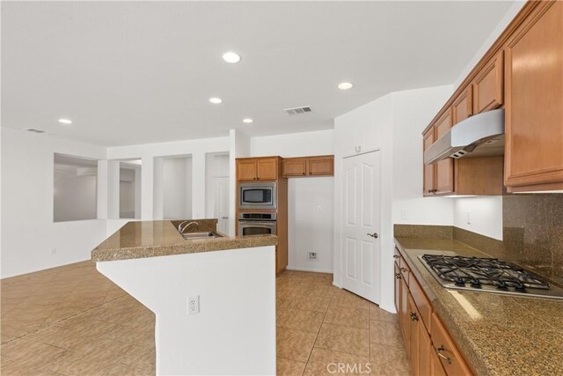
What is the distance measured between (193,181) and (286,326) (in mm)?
3762

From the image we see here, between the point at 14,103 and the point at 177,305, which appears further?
the point at 14,103

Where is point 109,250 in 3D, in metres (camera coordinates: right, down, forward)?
(-0.90, 0.33, 1.34)

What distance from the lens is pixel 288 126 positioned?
4547 mm

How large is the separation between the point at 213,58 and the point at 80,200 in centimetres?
625

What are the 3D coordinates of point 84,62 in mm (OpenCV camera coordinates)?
(-1821, -1160, 2352)

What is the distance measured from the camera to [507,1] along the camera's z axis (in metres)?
1.64

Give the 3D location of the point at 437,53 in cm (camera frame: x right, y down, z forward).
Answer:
(139, -120, 227)

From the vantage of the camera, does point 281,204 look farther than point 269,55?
Yes

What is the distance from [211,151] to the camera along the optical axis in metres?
5.47

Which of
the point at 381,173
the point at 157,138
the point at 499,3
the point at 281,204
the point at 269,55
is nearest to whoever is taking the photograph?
the point at 499,3

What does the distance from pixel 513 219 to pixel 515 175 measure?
2.76 feet

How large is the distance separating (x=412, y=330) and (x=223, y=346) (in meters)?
1.31

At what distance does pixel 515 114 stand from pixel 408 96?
204 cm

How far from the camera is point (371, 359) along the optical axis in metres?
2.18

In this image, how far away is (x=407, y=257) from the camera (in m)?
2.05

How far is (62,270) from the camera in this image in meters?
4.96

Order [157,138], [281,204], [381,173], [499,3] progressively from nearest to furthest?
[499,3] → [381,173] → [281,204] → [157,138]

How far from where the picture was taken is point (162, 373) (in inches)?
58.4

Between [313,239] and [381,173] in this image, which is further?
[313,239]

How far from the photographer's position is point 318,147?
4.86 metres

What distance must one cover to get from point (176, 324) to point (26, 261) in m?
5.27

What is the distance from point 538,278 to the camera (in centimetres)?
144
